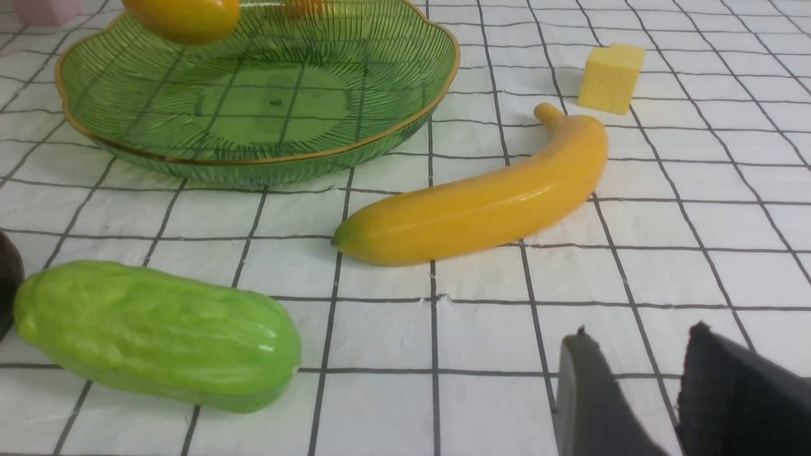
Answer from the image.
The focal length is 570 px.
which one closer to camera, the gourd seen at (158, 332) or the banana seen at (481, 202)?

The gourd is closer.

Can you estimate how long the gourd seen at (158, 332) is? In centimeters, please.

I'd guess 11.1 centimeters.

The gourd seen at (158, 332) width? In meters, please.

0.046 meters, roughly.

